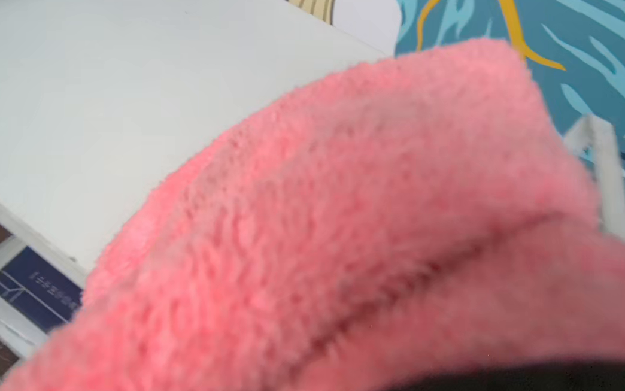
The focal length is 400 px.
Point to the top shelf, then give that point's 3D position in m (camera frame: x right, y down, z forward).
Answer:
[69,71], at (-0.105, -0.050, 0.163)

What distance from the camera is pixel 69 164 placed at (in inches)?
5.42

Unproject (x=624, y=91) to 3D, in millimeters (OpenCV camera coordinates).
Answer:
(264, -84, 358)

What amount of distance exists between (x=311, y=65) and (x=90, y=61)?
11.0cm

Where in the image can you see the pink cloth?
(342, 258)

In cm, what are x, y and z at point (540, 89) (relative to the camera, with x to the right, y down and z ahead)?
(21.0, -9.3, 38.3)

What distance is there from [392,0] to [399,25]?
0.02m

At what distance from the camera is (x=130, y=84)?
17.0 cm

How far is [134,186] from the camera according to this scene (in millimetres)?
140

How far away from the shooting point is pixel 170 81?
7.02 inches

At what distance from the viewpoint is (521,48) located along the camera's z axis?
14.55 inches

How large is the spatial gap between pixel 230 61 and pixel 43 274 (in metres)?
0.18

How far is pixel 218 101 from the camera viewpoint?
0.18 m

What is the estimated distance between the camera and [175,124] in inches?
6.41

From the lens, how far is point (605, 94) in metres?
0.36
